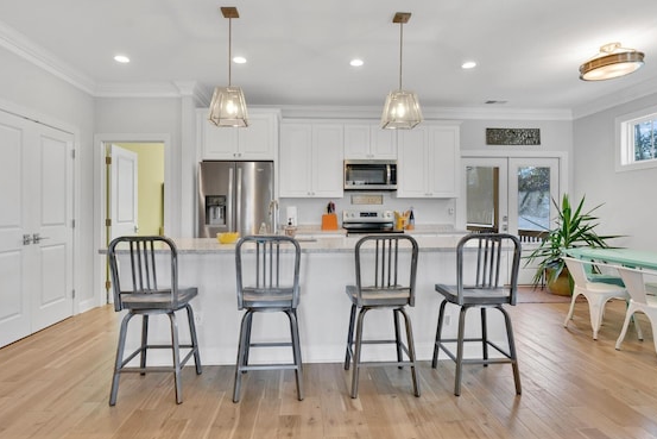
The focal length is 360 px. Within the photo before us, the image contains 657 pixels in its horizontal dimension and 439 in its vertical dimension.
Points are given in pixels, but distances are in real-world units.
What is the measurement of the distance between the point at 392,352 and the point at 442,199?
3.20 m

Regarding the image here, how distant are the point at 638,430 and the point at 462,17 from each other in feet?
9.62

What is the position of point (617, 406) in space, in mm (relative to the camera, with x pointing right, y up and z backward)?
(1722, -1117, -2246)

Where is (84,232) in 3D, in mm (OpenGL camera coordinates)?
(-2898, -155, -4182)

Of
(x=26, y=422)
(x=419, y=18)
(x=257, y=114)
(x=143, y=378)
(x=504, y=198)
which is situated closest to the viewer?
(x=26, y=422)

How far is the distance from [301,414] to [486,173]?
187 inches

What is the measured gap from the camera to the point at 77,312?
4011 millimetres

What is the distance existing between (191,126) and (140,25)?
1492mm

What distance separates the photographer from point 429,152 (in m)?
5.18

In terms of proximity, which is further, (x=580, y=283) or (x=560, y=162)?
(x=560, y=162)

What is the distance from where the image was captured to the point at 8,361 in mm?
2738

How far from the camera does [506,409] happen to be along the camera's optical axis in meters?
2.18

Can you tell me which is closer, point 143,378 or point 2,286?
point 143,378

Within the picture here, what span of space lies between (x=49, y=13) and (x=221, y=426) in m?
3.29

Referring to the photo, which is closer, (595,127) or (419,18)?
(419,18)

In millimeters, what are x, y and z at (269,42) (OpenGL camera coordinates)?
(-544, 1605, -3296)

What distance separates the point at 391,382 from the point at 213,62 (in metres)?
3.42

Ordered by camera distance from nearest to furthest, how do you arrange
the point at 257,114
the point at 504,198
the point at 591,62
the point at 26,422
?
the point at 26,422 < the point at 591,62 < the point at 257,114 < the point at 504,198

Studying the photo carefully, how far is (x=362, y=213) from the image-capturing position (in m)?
5.30

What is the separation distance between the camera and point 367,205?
541 cm

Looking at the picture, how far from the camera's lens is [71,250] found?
155 inches

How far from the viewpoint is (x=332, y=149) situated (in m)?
5.07

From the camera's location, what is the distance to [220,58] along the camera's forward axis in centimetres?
365
